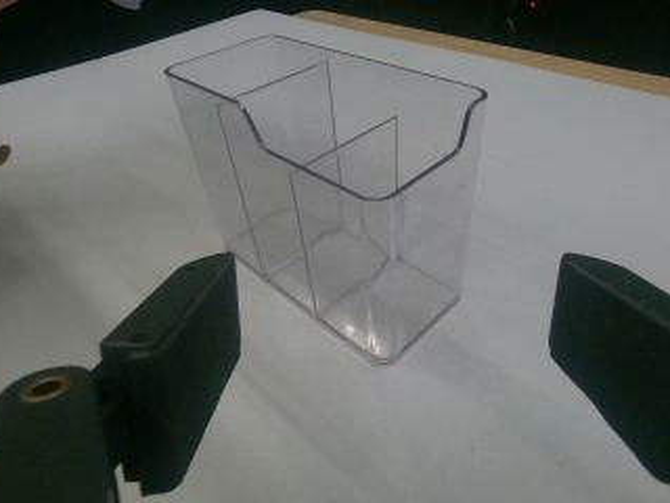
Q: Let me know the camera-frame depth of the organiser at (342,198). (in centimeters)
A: Somewhere near 14.6 cm.
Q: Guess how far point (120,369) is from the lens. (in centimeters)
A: Around 6.4 cm.
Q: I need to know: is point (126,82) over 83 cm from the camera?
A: No.
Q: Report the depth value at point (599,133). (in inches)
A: That's 13.1 in.
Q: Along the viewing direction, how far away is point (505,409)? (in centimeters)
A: 17.6 cm.
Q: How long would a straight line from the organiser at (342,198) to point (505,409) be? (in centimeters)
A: roughly 10.6 cm
